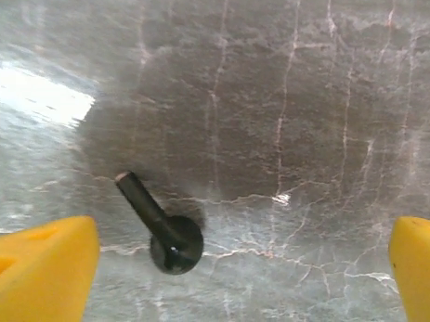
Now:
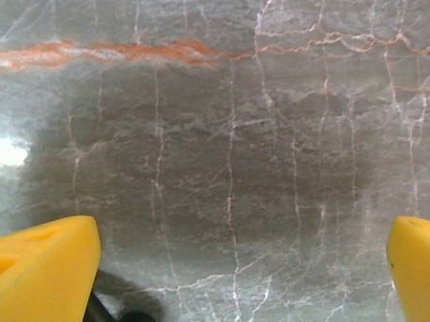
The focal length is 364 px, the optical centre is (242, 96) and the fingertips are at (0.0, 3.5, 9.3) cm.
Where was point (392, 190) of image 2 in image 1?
out of view
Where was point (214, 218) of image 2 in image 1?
[263, 137]
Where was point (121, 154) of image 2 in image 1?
[184, 61]
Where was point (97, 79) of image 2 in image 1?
out of view
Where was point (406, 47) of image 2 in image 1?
out of view
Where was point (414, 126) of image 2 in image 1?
out of view
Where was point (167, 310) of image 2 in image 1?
[207, 222]
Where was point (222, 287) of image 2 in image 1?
[261, 207]
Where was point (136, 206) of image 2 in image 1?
[192, 114]
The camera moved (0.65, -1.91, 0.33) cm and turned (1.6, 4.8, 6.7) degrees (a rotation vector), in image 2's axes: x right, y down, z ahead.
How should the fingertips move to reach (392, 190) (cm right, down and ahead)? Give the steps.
In image 1: out of view, so can't triangulate
Depth by eye ≈ 10.4 cm
Right of the camera = (x − centre x) × depth ÷ focal length = (392 − 242) × 10.4 ÷ 364 = 4.3 cm
Down from the camera = (y − centre y) × depth ÷ focal length = (190 − 96) × 10.4 ÷ 364 = 2.7 cm
From the fingertips = (right, down, depth) − fingertips = (4.3, 2.7, 10.4) − (0.0, 3.5, 9.3) = (4.3, -0.8, 1.1) cm
Would the fingertips close on that exact spot? maybe
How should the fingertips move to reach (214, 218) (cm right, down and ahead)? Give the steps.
In image 1: (263, 137)
Lens distortion: small
Without the rotation = (263, 137) rotated by (-1.6, -4.8, -6.7) degrees = (238, 146)
Shift in y = 146 − 218 = -72 px
Pixels from centre = 146 − 96 = 50 px
Depth = (focal length × move down − pixels from centre × move ahead) ÷ shift = (364 × (-1.91) − 50 × 0.33) ÷ (-72) = (-695.24 − 16.5) ÷ (-72) = -711.74 ÷ (-72) = 9.9 cm
Right of the camera = (x − centre x) × depth ÷ focal length = (214 − 242) × 9.9 ÷ 364 = -0.8 cm
Down from the camera = (y − centre y) × depth ÷ focal length = (218 − 96) × 9.9 ÷ 364 = 3.3 cm
From the fingertips = (right, down, depth) − fingertips = (-0.8, 3.3, 9.9) − (0.0, 3.5, 9.3) = (-0.8, -0.2, 0.6) cm
Would the fingertips close on that exact spot? maybe
